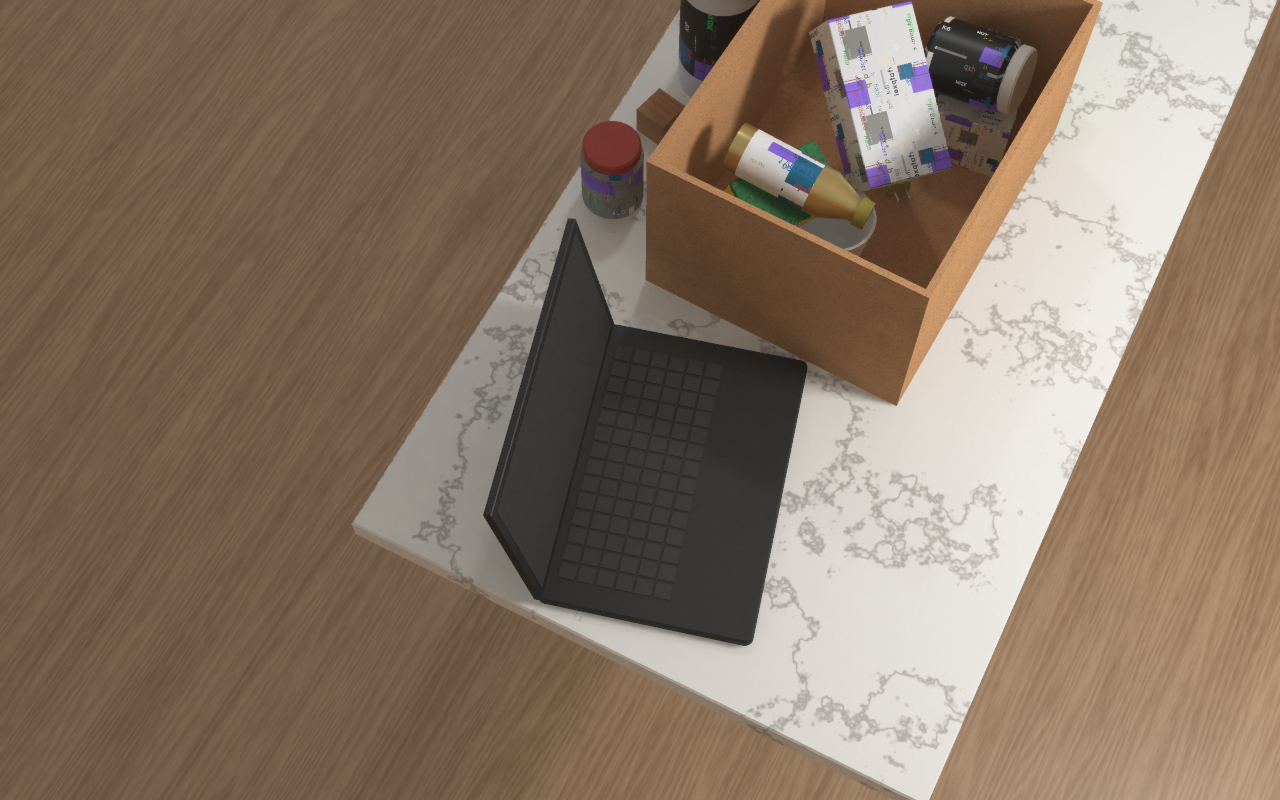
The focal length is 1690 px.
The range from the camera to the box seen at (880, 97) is 171 cm.
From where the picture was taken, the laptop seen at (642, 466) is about 170 cm away.
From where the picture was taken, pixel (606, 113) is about 268 cm away.
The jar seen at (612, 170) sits 176 cm from the camera.
